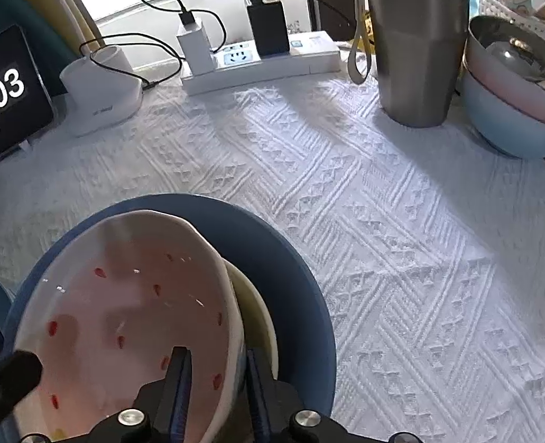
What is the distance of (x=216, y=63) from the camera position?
1.129 feet

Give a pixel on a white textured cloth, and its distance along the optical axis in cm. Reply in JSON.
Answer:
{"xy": [407, 269], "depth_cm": 20.6}

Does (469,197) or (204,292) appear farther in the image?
(469,197)

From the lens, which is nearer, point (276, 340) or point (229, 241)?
point (276, 340)

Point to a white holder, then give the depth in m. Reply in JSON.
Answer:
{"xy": [103, 94], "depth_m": 0.350}

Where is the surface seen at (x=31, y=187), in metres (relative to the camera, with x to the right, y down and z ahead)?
(-0.278, -0.052, 0.307)

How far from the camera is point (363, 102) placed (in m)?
0.31

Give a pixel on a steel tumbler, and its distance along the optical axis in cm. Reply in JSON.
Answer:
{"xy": [415, 42], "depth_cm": 21.4}

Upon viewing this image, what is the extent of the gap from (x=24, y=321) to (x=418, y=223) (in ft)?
0.84

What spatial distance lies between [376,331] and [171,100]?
1.064 ft

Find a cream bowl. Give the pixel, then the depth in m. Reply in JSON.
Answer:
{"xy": [259, 311], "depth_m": 0.120}

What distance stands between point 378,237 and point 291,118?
0.492 feet

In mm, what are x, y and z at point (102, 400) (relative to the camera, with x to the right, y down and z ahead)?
(-80, 85, 123)

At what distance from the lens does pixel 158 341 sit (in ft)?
0.46

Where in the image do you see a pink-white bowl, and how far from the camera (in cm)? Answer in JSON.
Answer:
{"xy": [127, 306], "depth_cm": 14.2}

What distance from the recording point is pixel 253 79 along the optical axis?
1.147 feet

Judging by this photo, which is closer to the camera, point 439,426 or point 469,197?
point 439,426

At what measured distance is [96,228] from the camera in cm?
13.0

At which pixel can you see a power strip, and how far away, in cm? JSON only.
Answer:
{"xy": [265, 60], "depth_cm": 33.7}

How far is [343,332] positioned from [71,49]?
0.48 metres

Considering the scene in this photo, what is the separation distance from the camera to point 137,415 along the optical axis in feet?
0.22

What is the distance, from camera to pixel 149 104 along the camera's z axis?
0.36 metres

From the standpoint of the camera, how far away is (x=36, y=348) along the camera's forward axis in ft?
0.38
